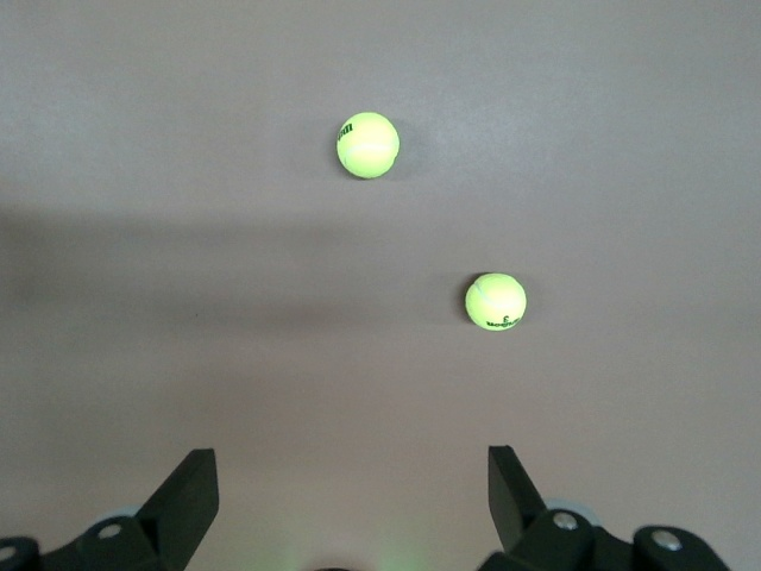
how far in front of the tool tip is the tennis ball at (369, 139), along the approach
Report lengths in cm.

32.9 cm

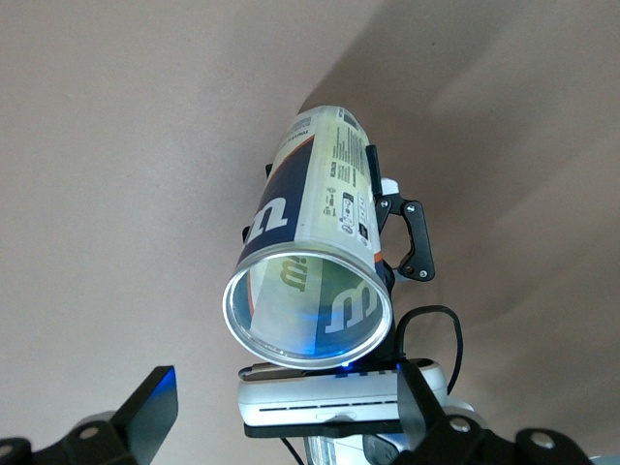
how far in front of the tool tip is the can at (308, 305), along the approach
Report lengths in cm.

4.4 cm

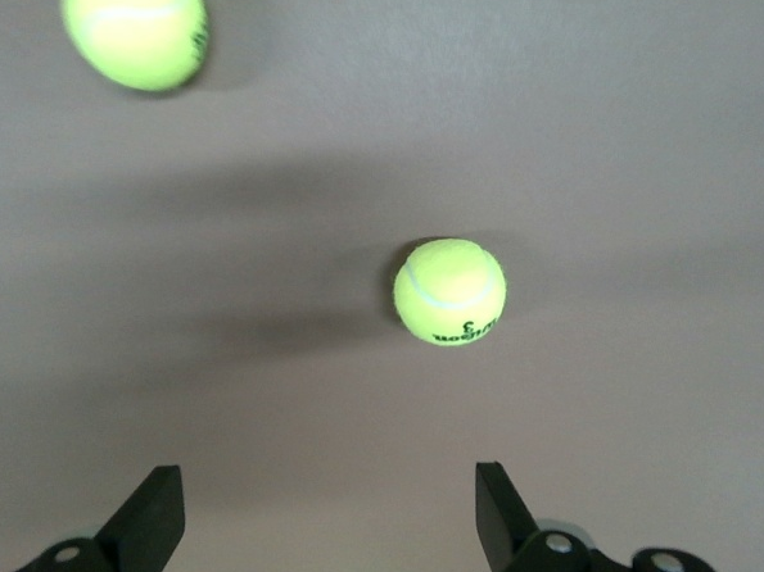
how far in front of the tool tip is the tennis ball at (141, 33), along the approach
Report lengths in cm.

9.7 cm

